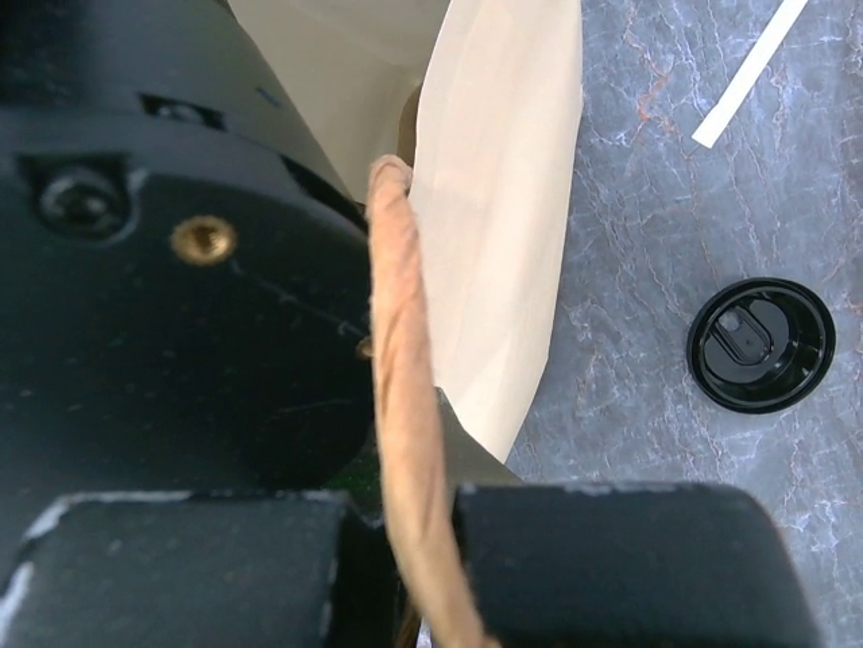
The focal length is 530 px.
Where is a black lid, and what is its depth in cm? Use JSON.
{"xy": [762, 338], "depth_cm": 35.2}
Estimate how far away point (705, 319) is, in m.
0.336
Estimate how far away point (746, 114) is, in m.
0.338
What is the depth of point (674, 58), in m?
0.338
